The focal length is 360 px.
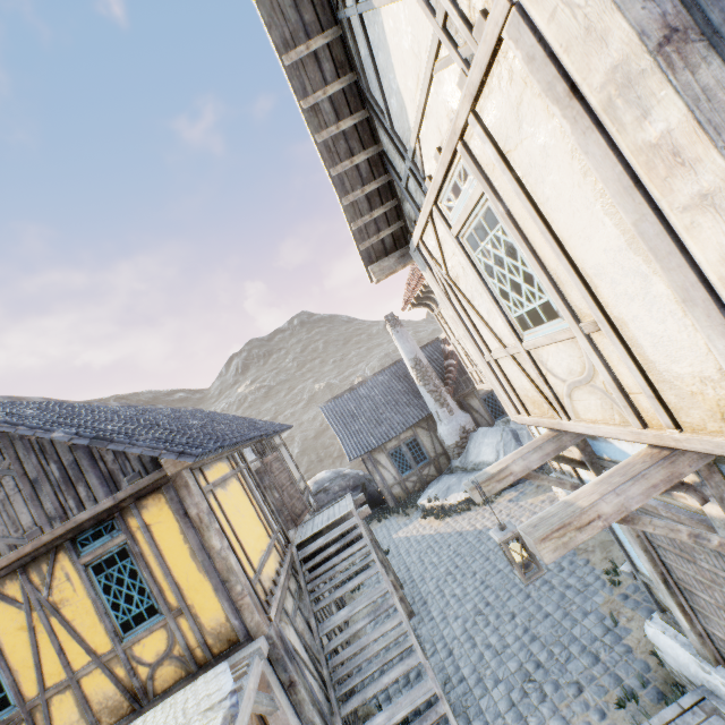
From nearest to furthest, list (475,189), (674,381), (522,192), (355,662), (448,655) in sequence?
(674,381), (522,192), (475,189), (355,662), (448,655)

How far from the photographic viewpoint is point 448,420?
54.1ft

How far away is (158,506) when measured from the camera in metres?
5.80

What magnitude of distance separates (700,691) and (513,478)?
310 cm

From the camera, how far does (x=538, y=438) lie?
425cm

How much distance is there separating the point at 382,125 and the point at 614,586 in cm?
877

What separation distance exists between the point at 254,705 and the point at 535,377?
5526mm

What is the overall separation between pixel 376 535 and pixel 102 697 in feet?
36.9

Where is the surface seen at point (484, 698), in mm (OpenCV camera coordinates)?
(2059, 5679, 6129)

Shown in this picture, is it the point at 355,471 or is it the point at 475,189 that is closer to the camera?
the point at 475,189

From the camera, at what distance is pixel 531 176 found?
254 centimetres

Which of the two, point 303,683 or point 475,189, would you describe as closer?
point 475,189

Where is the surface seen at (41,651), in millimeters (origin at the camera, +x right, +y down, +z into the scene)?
(-4765, 4295, 5379)

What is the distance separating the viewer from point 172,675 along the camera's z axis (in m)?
5.49

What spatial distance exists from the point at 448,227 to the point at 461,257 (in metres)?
0.39

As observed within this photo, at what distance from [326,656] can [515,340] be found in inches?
277

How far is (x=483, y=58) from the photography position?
91.5 inches

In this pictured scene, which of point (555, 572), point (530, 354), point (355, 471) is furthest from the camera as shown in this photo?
point (355, 471)

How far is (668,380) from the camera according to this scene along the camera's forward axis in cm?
239

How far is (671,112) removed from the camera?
1607 millimetres

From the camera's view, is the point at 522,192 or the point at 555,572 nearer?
the point at 522,192

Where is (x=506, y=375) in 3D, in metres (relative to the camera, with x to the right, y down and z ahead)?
(1.88, 0.17, 4.72)

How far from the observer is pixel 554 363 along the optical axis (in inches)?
139
